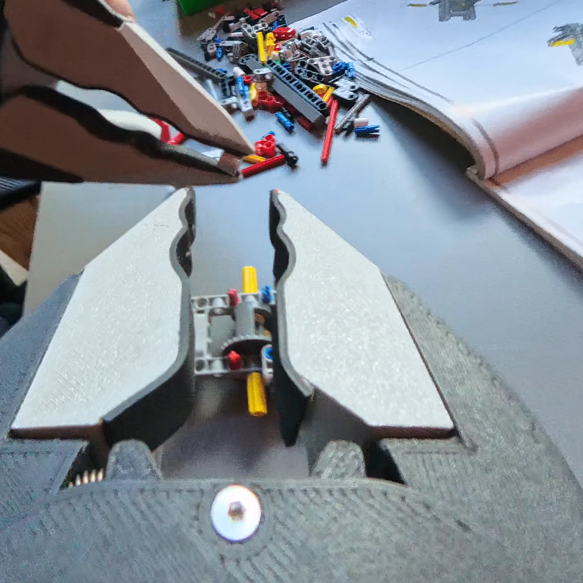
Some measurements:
The distance from the camera to point (x=173, y=284) comes out to 9.0 centimeters.
The camera is separated from point (x=77, y=209) by 29.7 centimeters.
A straight line from point (x=77, y=209) to point (x=430, y=137) would be 25.9 centimeters long.
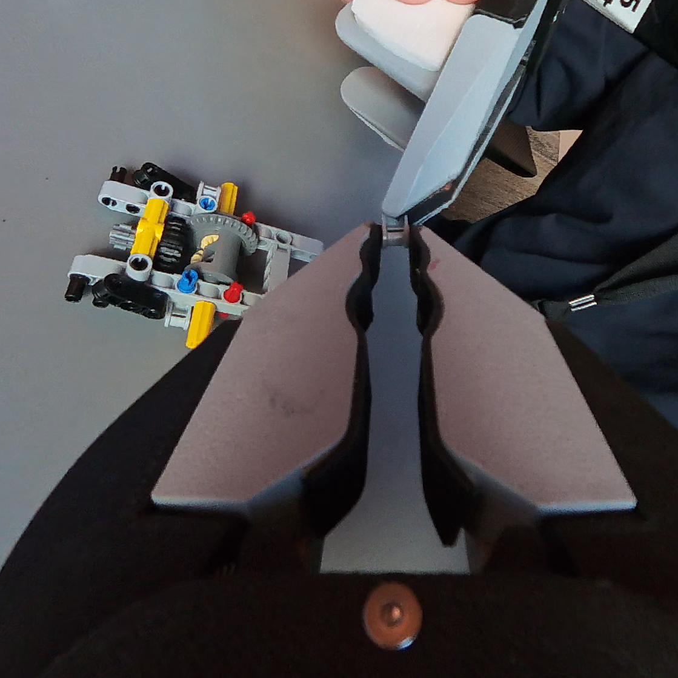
The distance from the camera to point (x=99, y=343) comes out to 17.7 centimeters.
The camera is separated from point (x=53, y=59) by 19.6 centimeters.
A straight line from point (x=639, y=265) to point (x=99, y=343) would be 27.9 centimeters long.
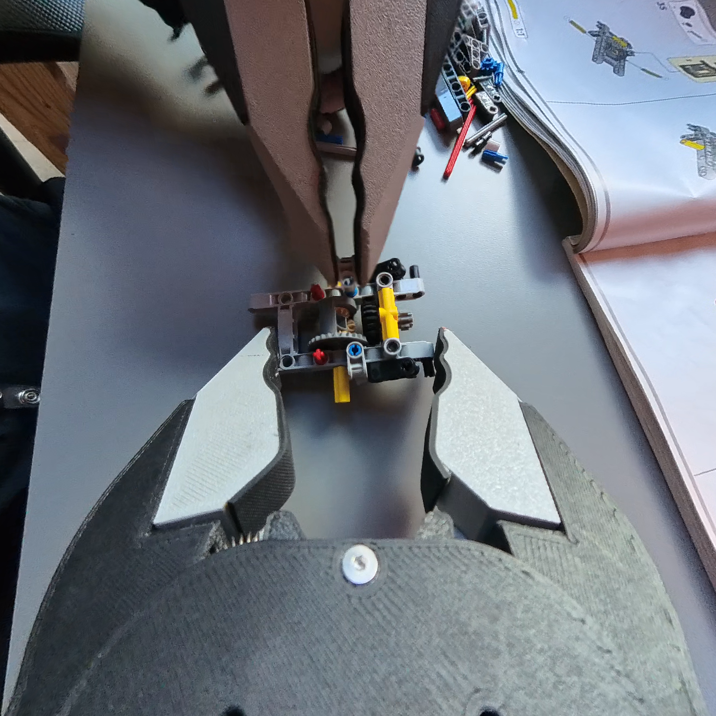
The distance from the camera to point (x=79, y=471) comes out to 13.3 centimeters.
The camera is separated from point (x=434, y=450) by 7.5 centimeters.
A straight line from point (x=69, y=494) to point (x=434, y=450) would be 15.9 centimeters long.
